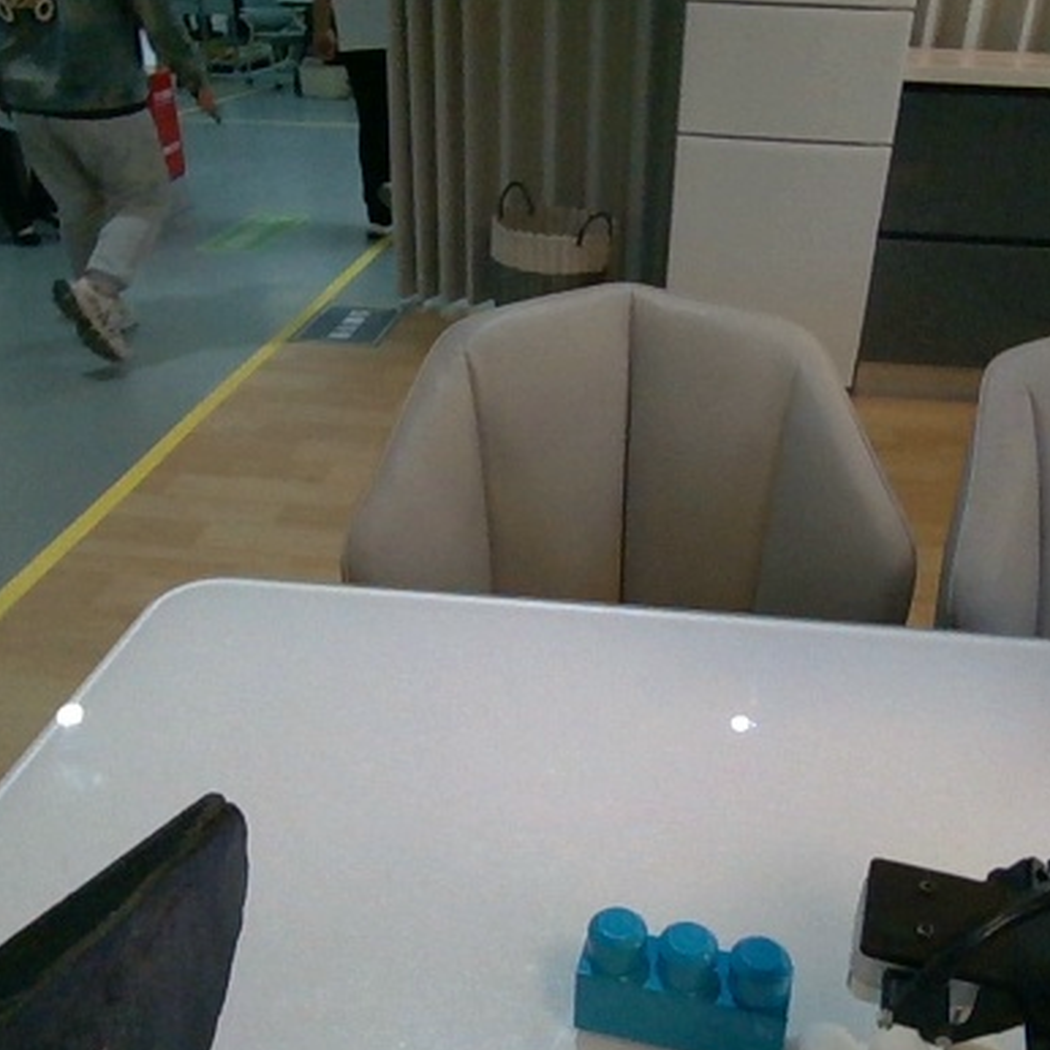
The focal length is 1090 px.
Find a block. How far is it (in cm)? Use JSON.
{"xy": [670, 991], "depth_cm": 47.1}
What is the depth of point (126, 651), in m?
0.781
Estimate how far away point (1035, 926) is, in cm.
36.1
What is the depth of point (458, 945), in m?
0.548
